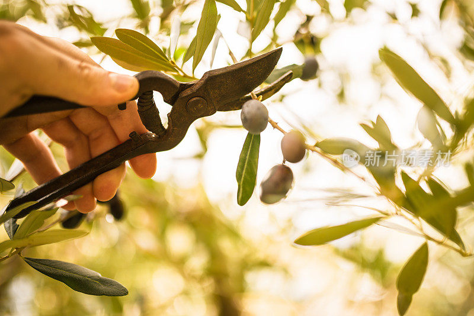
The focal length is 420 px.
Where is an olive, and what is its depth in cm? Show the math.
Position in the image: (276, 184)
Edge pixels: (265, 203), (287, 166)
Size in pixels = sqrt((287 - 265)^2 + (203 - 166)^2) = 43 px
Real size ≈ 2.2 cm
Distance = focal length * real size / size in pixels = 420 * 2.2 / 43 = 21.5 cm
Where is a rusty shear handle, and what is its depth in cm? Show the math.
Position in the image: (85, 173)
Edge pixels: (5, 211), (156, 135)
Size in pixels = sqrt((156 - 5)^2 + (211 - 135)^2) = 169 px
Real size ≈ 8.4 cm
Distance = focal length * real size / size in pixels = 420 * 8.4 / 169 = 20.9 cm
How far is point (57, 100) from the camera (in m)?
0.176
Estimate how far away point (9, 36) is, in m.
0.157
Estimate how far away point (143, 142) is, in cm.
20.6
